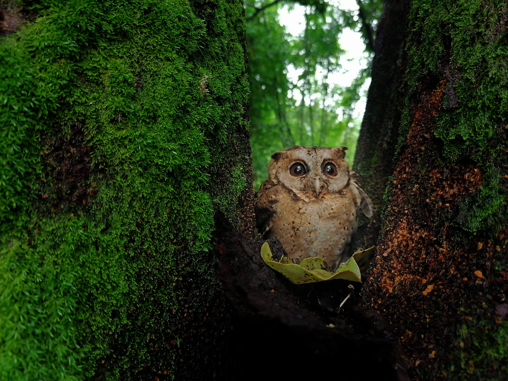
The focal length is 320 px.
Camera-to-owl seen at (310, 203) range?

approx. 438 mm

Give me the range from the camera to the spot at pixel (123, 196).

approx. 248 mm

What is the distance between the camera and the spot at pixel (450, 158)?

approx. 259 mm

